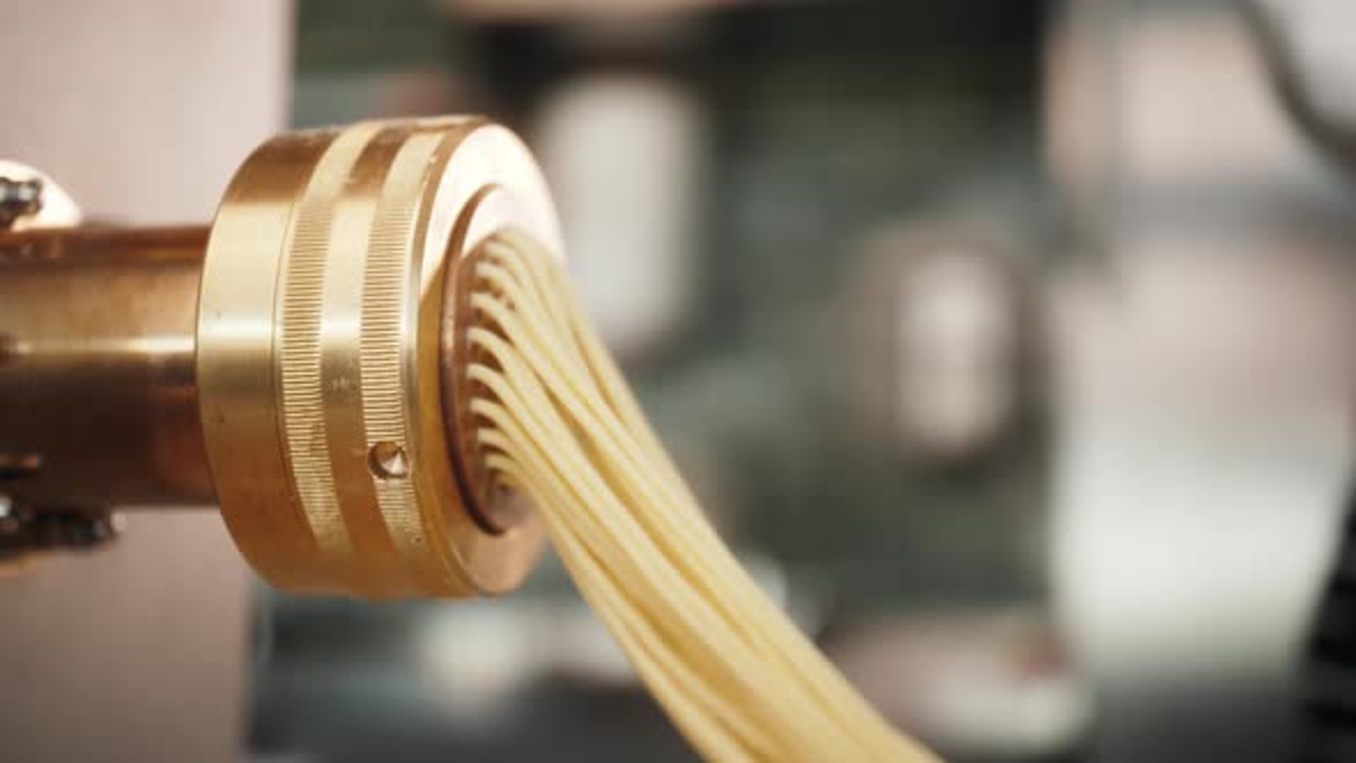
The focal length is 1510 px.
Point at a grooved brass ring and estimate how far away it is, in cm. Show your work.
Pixel: (359, 357)
Endpoints: (345, 591), (368, 122)
Size in the image = √((368 - 345)² + (591 - 122)²) = 470 px
True size ≈ 8.4 cm
Distance from the camera = focal length × true size / size in the image = 1510 × 8.4 / 470 = 27.0 cm
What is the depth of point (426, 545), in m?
0.275
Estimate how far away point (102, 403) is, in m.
0.273
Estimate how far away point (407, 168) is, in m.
0.277
